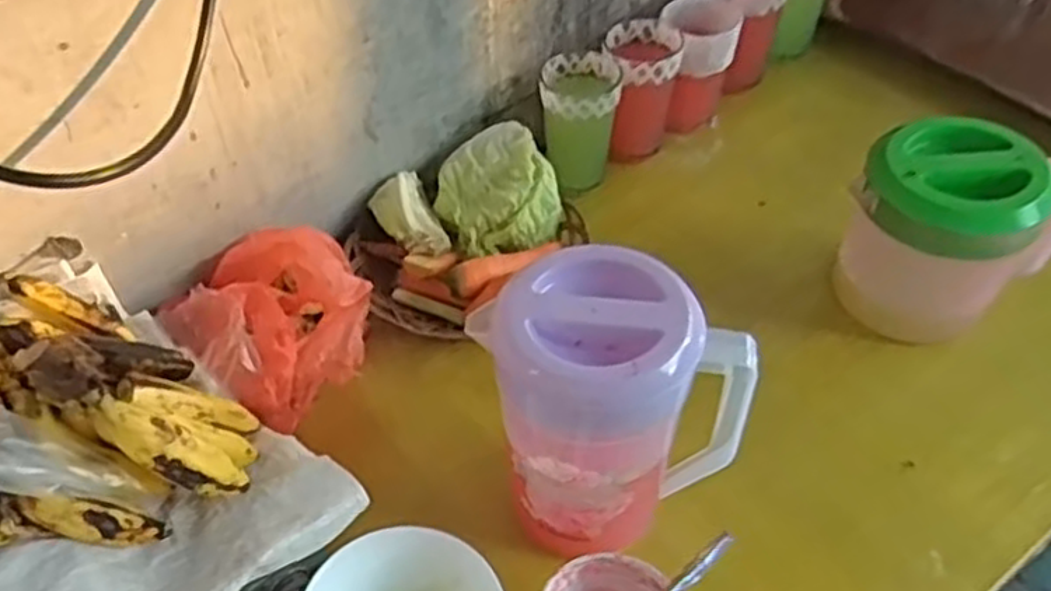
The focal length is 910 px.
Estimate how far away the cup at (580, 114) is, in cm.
92.3
